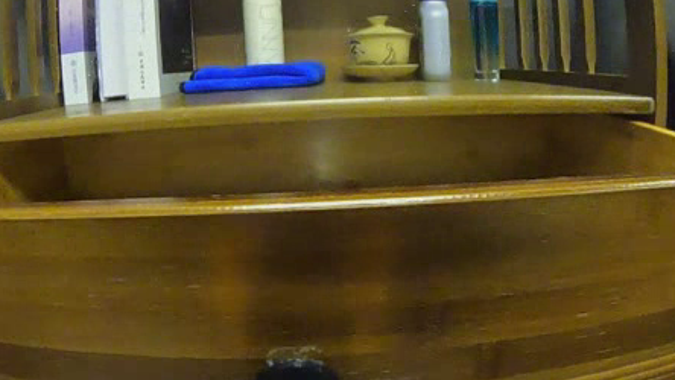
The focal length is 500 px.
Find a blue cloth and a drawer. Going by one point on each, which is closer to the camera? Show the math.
Blue cloth: pixel (259, 76), depth ≈ 49.1 cm
Drawer: pixel (543, 271), depth ≈ 13.8 cm
Comparison: 13.8 < 49.1
Closer: drawer
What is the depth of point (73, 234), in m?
0.14
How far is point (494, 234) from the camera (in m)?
0.14
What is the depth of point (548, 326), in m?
0.14
